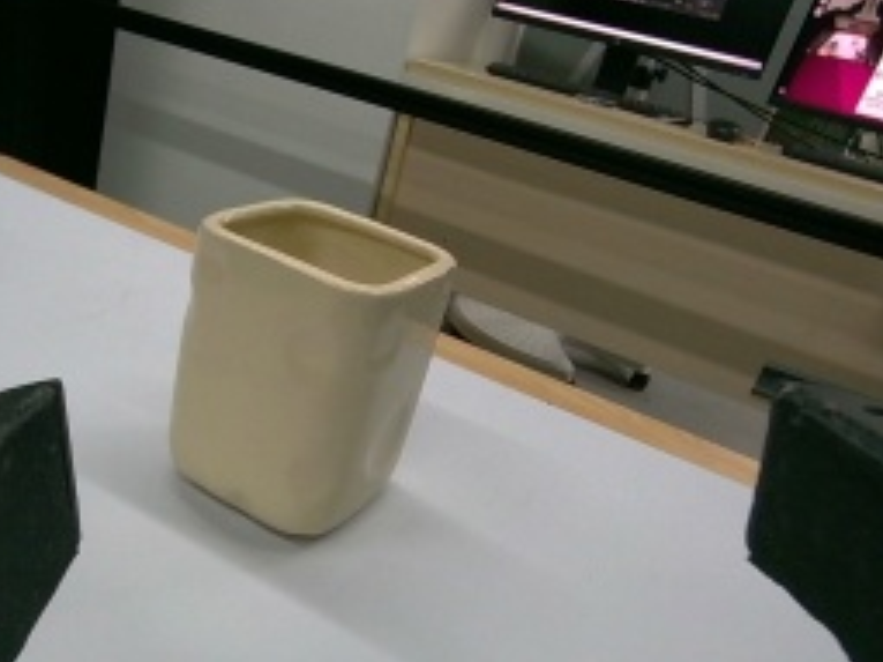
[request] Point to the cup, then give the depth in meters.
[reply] [309, 379], 0.25m
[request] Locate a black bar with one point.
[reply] [645, 175]
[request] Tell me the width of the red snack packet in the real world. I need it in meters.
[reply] no red snack packet in view
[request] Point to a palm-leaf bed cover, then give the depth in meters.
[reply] no palm-leaf bed cover visible
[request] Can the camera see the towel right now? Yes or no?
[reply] no
